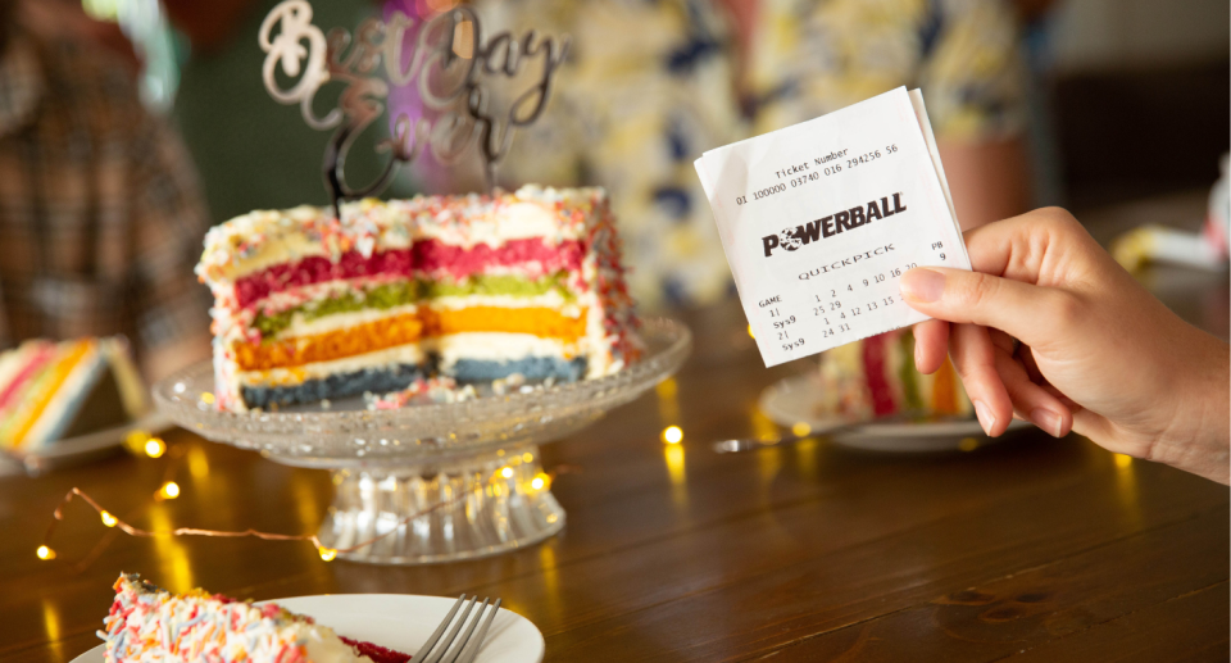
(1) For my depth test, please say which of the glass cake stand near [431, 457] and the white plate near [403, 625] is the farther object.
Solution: glass cake stand
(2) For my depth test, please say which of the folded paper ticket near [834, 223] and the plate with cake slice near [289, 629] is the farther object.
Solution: folded paper ticket
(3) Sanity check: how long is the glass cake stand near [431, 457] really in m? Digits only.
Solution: 0.269
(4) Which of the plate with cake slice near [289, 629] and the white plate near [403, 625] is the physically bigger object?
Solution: white plate
